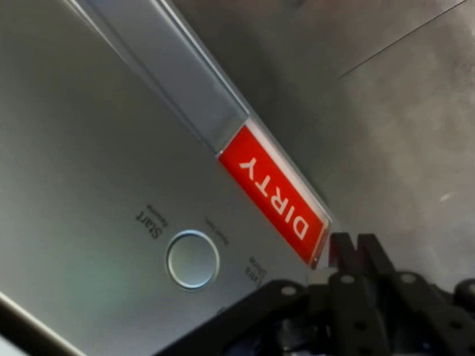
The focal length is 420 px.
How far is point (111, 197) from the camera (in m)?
0.143
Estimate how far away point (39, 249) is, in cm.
12.5
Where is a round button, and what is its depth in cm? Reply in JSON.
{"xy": [192, 261], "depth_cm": 15.8}
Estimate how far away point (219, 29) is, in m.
0.782
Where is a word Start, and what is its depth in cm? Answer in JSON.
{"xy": [148, 225], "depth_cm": 15.0}
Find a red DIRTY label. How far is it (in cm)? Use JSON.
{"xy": [275, 194], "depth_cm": 21.2}
